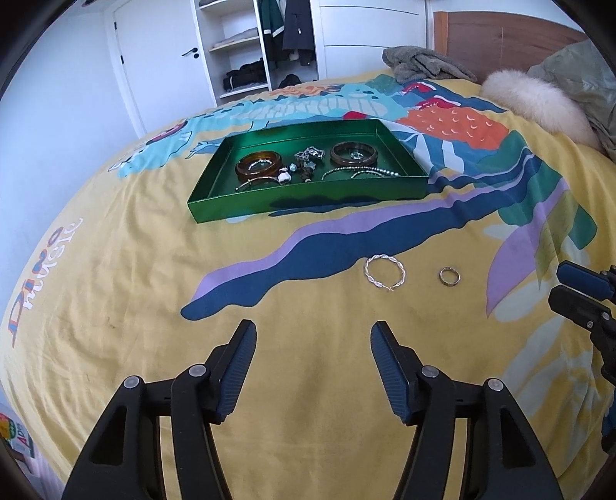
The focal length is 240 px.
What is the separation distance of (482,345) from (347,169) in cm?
28.1

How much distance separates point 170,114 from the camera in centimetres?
164.7

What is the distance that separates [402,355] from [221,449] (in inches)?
6.10

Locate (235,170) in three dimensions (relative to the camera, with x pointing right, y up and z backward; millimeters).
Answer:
(-122, 143, -337)

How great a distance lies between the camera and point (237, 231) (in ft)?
0.87

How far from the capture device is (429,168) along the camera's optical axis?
0.30 metres

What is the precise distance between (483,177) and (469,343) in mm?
266

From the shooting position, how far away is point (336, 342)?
17.7 centimetres

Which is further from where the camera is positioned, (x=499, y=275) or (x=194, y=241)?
(x=194, y=241)

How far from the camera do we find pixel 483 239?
8.47 inches

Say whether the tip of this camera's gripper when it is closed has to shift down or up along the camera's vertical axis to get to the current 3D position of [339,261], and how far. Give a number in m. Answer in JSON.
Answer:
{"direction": "up", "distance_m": 0.035}

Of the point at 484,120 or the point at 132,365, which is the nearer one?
the point at 132,365

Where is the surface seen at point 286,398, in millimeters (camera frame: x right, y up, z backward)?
(-20, -100, -152)

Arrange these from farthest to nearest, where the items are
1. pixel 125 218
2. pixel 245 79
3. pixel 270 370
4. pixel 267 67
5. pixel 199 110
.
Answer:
pixel 199 110 → pixel 245 79 → pixel 267 67 → pixel 125 218 → pixel 270 370

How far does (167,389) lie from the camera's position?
0.215 feet

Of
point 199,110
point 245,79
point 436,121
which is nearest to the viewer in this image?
point 436,121

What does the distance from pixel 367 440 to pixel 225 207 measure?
0.910 feet

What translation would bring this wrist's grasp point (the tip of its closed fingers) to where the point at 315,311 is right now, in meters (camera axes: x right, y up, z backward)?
(0.002, -0.006, -0.063)

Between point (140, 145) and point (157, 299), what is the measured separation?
90.5 cm

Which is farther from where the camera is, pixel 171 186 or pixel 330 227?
pixel 171 186

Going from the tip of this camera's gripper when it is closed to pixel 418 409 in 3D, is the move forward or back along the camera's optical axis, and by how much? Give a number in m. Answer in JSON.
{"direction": "back", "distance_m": 0.072}

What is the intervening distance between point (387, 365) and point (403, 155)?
31.7 cm

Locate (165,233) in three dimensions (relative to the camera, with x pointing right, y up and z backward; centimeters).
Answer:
(-20.5, 3.9, -28.1)

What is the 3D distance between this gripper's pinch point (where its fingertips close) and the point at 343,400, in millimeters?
70

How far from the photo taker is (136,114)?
5.041ft

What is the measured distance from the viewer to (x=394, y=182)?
25.7 cm

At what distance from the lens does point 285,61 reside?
1.21m
